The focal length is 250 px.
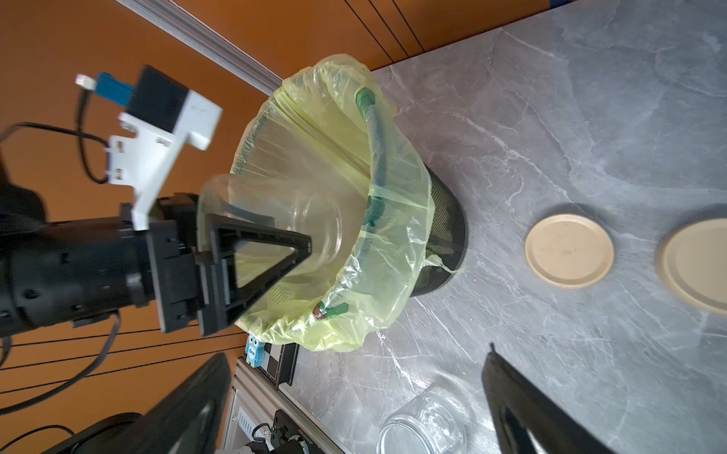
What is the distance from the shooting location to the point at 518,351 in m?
0.324

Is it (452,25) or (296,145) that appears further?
(452,25)

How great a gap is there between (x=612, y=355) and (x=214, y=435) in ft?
1.240

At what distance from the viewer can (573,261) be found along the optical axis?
29.1 cm

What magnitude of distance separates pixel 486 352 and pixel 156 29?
0.824 metres

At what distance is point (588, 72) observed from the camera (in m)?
0.325

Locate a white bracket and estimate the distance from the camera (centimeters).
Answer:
[157,157], 16.5 centimeters

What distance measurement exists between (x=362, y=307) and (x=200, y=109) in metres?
0.173

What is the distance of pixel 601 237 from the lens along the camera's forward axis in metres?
0.278

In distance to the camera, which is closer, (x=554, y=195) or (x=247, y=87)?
(x=554, y=195)

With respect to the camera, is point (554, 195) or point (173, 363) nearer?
point (554, 195)

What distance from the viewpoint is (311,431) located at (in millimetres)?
515

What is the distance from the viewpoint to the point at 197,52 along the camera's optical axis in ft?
1.932

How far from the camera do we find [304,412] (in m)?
0.537

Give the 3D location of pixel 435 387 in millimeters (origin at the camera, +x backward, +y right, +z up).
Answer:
(-381, 120, -231)

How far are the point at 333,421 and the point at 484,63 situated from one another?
0.653 meters

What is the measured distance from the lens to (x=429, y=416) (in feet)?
1.239

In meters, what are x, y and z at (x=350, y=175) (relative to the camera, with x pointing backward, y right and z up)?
(-0.362, -0.008, 0.061)
